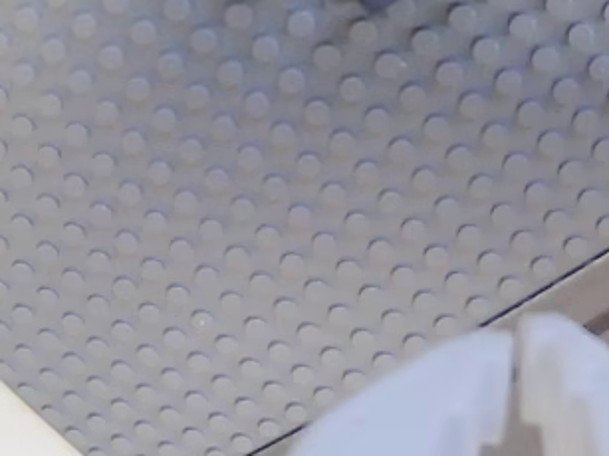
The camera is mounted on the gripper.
Operator: Estimate depth: the spot at (492, 250). Answer in cm. Just the number.
Robot: 22.1
Operator: How far is the spot at (225, 80) from me, looking through this camera in cm? Just the number.
Robot: 19.9
Operator: How far is the spot at (475, 125) from where the picture was taken in cm? Just the number.
Robot: 20.6
